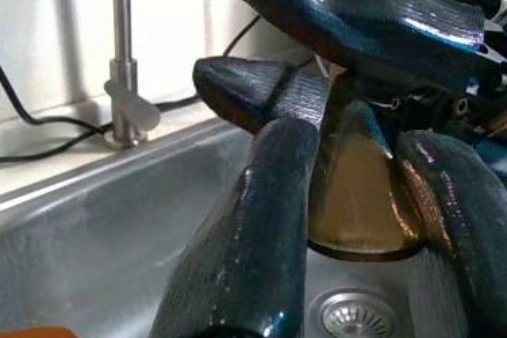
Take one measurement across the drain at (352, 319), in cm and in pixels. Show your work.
Real size ≈ 8.4 cm
Opposite edges: (321, 319), (394, 319)
Size in the image = 394 - 321 = 73 px
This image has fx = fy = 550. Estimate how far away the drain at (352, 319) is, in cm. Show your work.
Depth = focal length × real size / size in the image = 550 × 8.4 / 73 = 63.3 cm
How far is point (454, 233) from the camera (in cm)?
7.0
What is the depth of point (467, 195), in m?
0.08
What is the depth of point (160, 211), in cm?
55.3
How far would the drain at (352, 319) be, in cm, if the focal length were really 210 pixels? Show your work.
Depth = focal length × real size / size in the image = 210 × 8.4 / 73 = 24.2 cm
